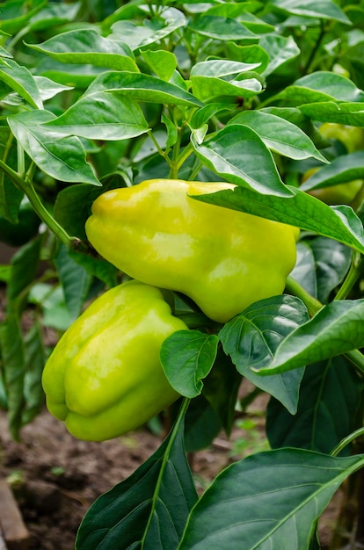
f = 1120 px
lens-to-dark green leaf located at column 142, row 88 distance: 54.8 centimetres
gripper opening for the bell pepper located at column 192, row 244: 5.7 centimetres
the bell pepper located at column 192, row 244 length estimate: 10.3 centimetres
